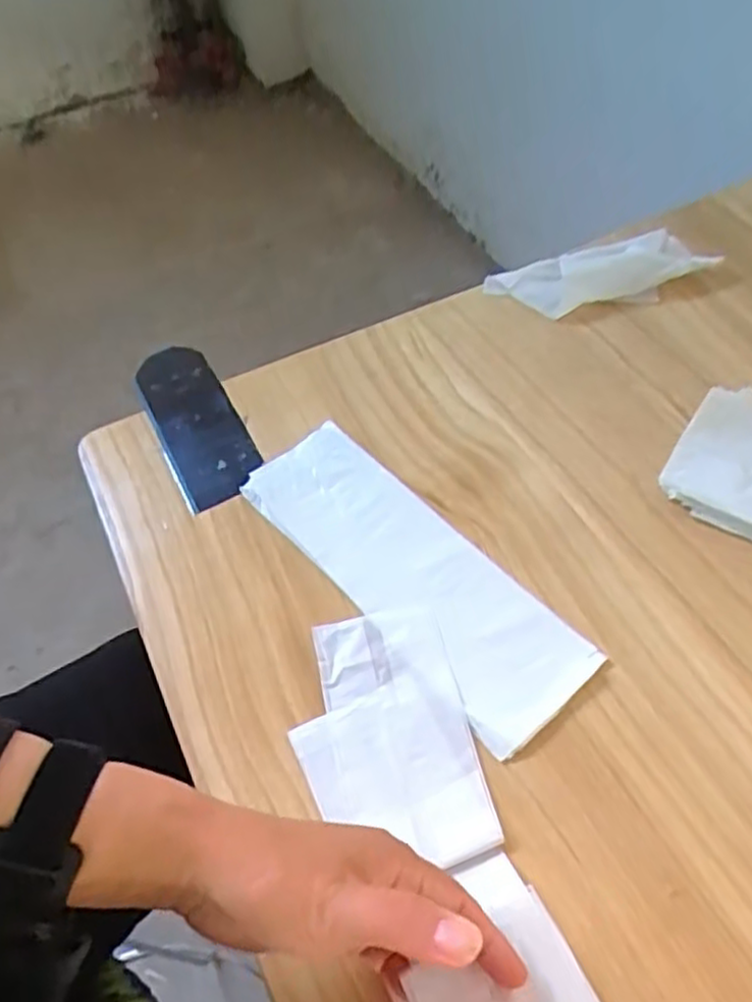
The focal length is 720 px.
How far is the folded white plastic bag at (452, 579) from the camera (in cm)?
46.7
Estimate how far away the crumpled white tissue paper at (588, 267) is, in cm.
61.7
